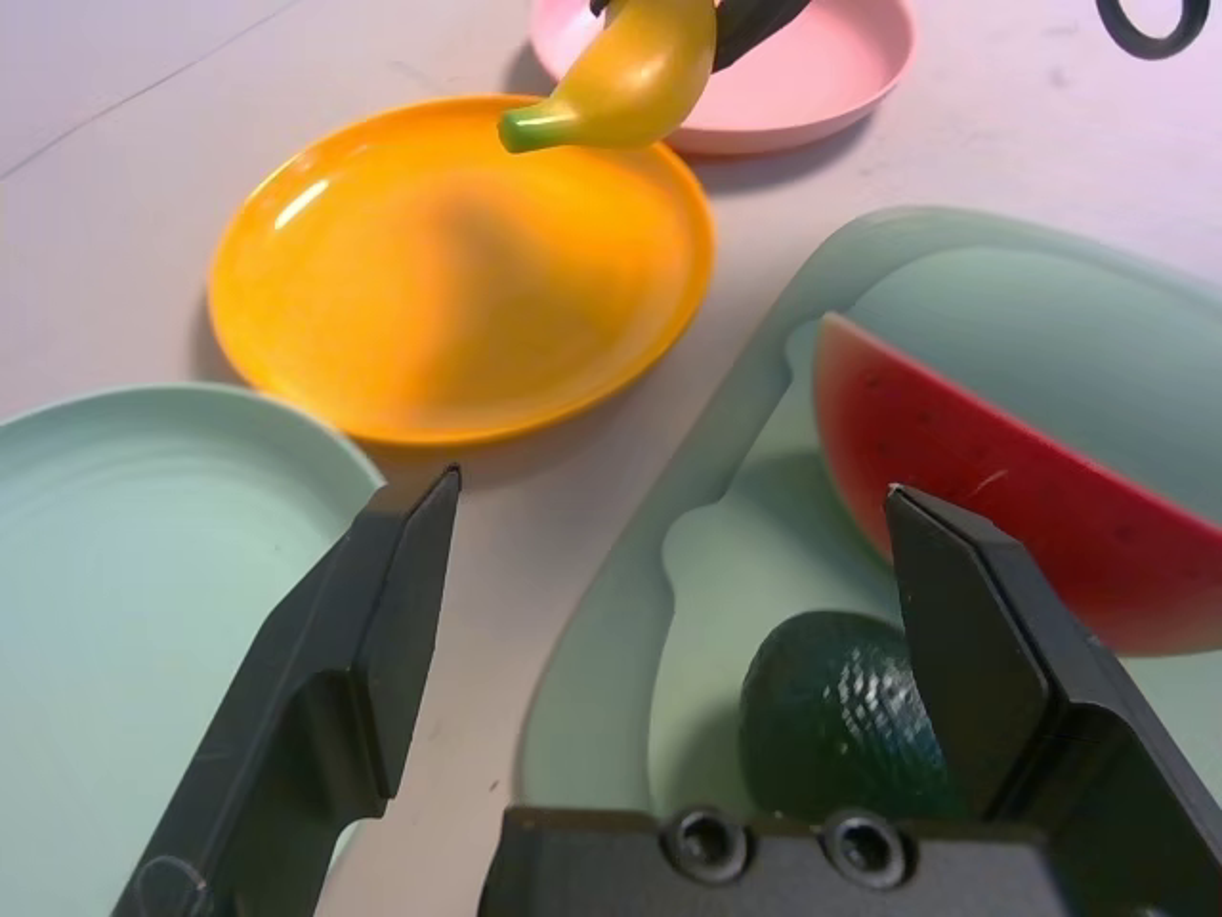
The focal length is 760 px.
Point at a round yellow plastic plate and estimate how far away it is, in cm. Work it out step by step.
Position in the image: (434, 287)
Endpoints: (211, 293), (713, 248)
Apparent size = sqrt((713 - 211)**2 + (293 - 248)**2) = 504 px
Actual size ~ 20.1 cm
Depth = focal length * actual size / apparent size = 760 * 20.1 / 504 = 30.3 cm
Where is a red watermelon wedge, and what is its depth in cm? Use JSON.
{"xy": [1131, 562], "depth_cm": 16.8}
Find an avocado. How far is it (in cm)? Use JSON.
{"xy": [833, 725], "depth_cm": 15.2}
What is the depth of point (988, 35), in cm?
41.5
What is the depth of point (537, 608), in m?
0.228
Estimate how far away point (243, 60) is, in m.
0.436
